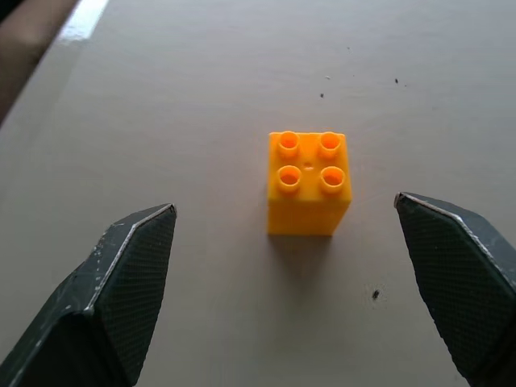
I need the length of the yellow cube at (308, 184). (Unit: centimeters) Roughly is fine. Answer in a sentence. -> The longest measurement of the yellow cube at (308, 184) is around 5 centimeters.
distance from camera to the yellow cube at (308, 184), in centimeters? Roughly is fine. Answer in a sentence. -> In camera coordinates, the yellow cube at (308, 184) has a depth of 12 centimeters.
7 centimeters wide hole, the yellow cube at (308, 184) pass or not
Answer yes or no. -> Yes
